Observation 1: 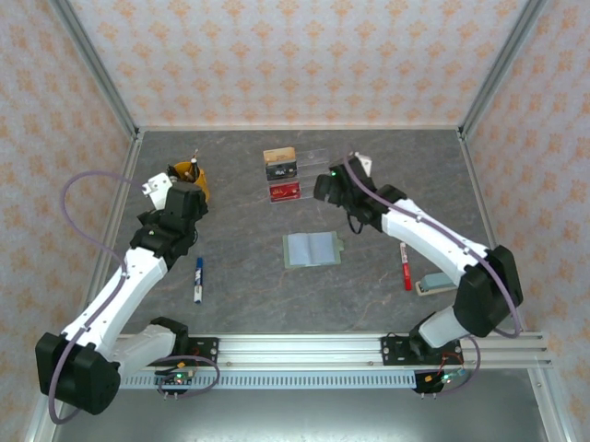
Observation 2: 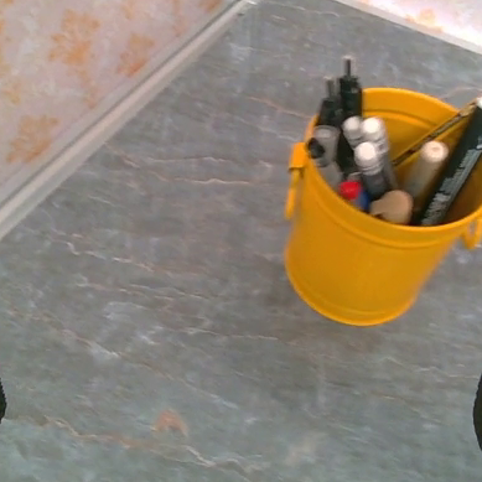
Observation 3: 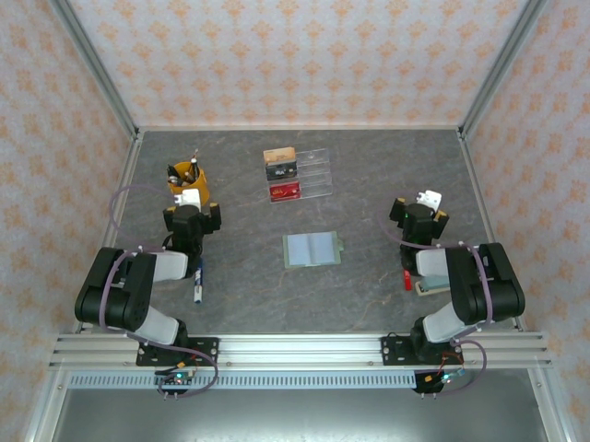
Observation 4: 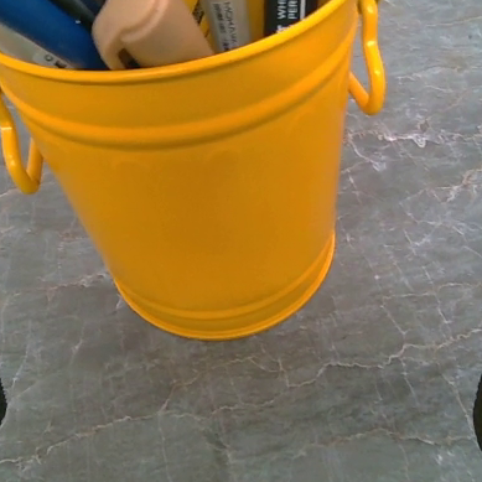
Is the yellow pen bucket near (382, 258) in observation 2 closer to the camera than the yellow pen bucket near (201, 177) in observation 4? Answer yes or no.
No.
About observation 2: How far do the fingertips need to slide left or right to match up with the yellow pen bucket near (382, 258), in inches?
Right 2.8 inches.
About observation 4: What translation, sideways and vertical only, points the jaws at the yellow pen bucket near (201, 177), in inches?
Left 0.3 inches; up 1.2 inches.
